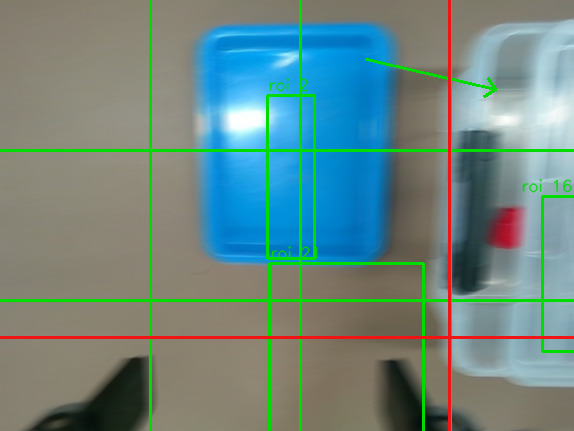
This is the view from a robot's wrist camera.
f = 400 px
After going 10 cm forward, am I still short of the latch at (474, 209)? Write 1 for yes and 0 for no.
1
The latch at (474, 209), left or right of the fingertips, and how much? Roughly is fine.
Right: 21 cm
